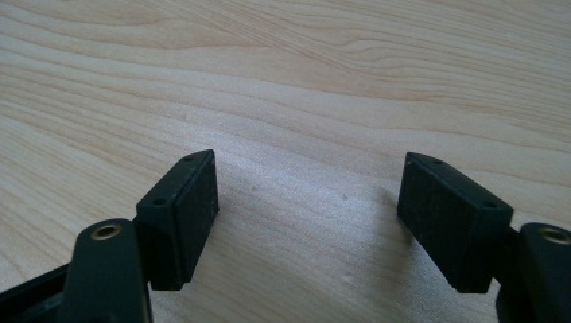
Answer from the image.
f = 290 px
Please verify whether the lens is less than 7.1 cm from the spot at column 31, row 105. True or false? False.
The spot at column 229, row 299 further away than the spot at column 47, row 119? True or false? False.
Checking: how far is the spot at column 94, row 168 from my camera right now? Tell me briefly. The depth is 11.2 cm.
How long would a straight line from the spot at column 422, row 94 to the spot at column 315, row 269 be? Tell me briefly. The distance is about 8.9 cm.
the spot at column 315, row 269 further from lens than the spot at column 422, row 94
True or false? False.
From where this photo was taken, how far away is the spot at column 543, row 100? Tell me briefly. Approximately 12.8 cm.
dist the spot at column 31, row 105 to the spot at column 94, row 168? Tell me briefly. Straight line: 4.8 cm.
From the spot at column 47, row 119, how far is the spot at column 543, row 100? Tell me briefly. The distance is about 21.4 cm.
